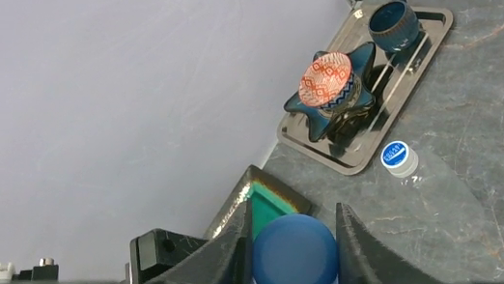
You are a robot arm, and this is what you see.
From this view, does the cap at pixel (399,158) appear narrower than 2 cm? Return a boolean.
false
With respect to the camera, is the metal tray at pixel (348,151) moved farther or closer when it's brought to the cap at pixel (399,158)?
closer
